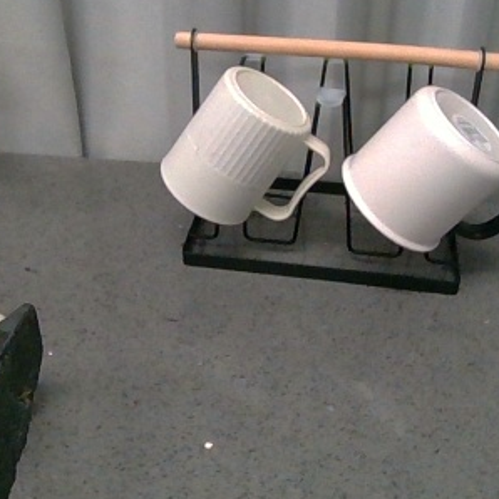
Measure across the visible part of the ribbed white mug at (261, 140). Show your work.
True span ≈ 11.5 cm
Edge pixels: (206, 219), (293, 96)
Apparent span = √((293 - 206)² + (219 - 96)²) = 151 px
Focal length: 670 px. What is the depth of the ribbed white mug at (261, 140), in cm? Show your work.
Distance = focal length × true span / apparent span = 670 × 11.5 / 151 = 51.0 cm
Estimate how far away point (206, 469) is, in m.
0.395
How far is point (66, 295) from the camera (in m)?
0.528
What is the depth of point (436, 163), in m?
0.447
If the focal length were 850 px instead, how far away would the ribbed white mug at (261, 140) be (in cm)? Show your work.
Distance = focal length × true span / apparent span = 850 × 11.5 / 151 = 64.7 cm
